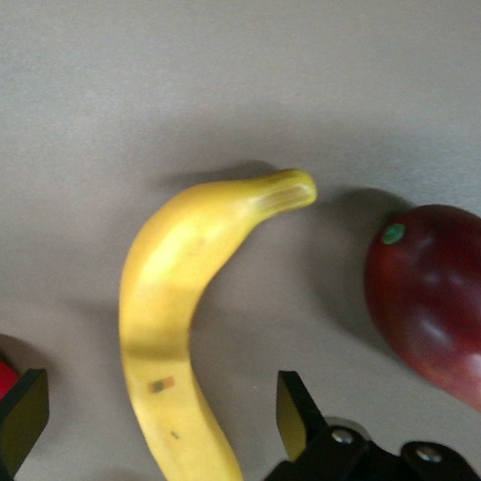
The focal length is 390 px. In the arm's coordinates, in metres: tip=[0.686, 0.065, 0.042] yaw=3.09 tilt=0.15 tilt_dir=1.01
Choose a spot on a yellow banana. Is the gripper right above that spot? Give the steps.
Yellow banana: at (168, 321)
Going straight down, the gripper lands at: (164, 380)
Error right in the picture ≈ 0.003 m
Error up in the picture ≈ 0.028 m
Picture right, in the arm's axes = (cos(yaw), sin(yaw)) = (cos(3.09), sin(3.09)) = (-0.999, 0.052)
Picture up, in the arm's axes = (-sin(yaw), cos(yaw)) = (-0.052, -0.999)
Move = error right × picture right + error up × picture up = 0.003 × (-0.999, 0.052) + 0.028 × (-0.052, -0.999) = (-0.004, -0.028) m
Goal = tip + move = (0.686, 0.065) + (-0.004, -0.028) = (0.682, 0.037) m
Length of the move = √((-0.004)² + (-0.028)²) = 0.028 m
Lined up (within 0.02 m)? 0.028 ≥ 0.02, so no
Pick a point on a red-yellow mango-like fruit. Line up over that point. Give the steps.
Red-yellow mango-like fruit: at (444, 301)
Going straight down, the gripper lands at: (164, 380)
Error right in the picture ≈ 0.105 m
Error up in the picture ≈ 0.044 m
Picture right, in the arm's axes = (cos(yaw), sin(yaw)) = (cos(3.09), sin(3.09)) = (-0.999, 0.052)
Picture up, in the arm's axes = (-sin(yaw), cos(yaw)) = (-0.052, -0.999)
Move = error right × picture right + error up × picture up = 0.105 × (-0.999, 0.052) + 0.044 × (-0.052, -0.999) = (-0.107, -0.038) m
Goal = tip + move = (0.686, 0.065) + (-0.107, -0.038) = (0.579, 0.027) m
Length of the move = √((-0.107)² + (-0.038)²) = 0.114 m
Lined up to begin with (within 0.02 m)? 0.114 ≥ 0.02, so no
